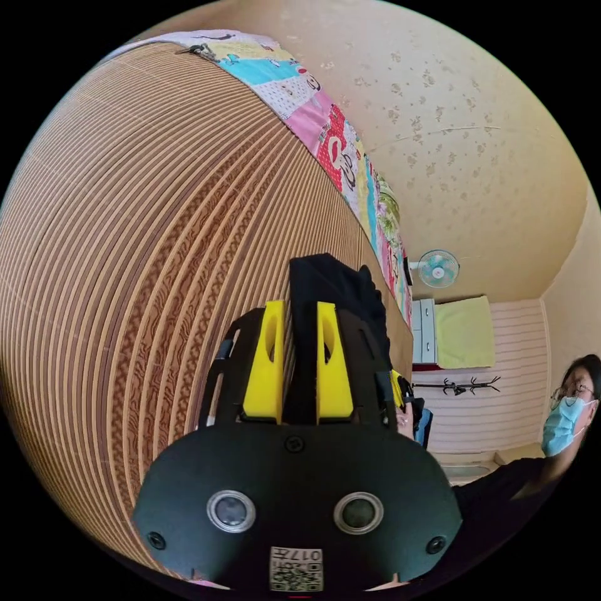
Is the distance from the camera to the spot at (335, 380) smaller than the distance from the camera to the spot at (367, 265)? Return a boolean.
true
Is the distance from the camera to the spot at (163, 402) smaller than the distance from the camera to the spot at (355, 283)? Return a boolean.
true
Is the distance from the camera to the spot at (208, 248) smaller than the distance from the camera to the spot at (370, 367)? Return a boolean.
false
